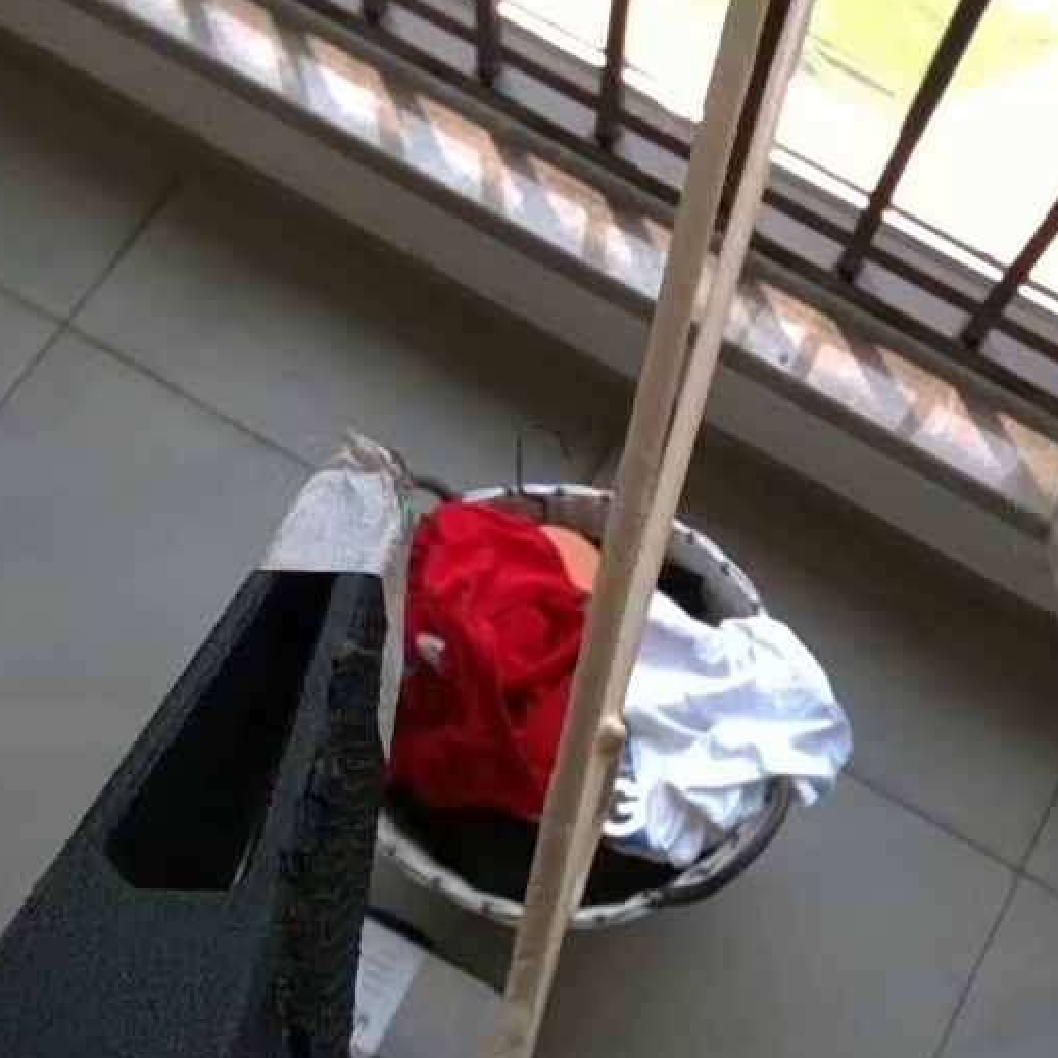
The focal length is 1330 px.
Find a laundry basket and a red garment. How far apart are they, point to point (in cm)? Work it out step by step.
Laundry basket: at (566, 505), depth ~ 111.7 cm
Red garment: at (493, 597), depth ~ 100.8 cm
Gap in the image plane ~ 8.7 cm
Depth gap = 111.7 - 100.8 = 10.9 cm
Total distance = sqrt(gap in the image plane**2 + depth gap**2) = sqrt(8.7**2 + 10.9**2) = 13.9 cm
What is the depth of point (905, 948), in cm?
134.0
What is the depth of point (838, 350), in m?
1.232
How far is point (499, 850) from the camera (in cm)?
103.9
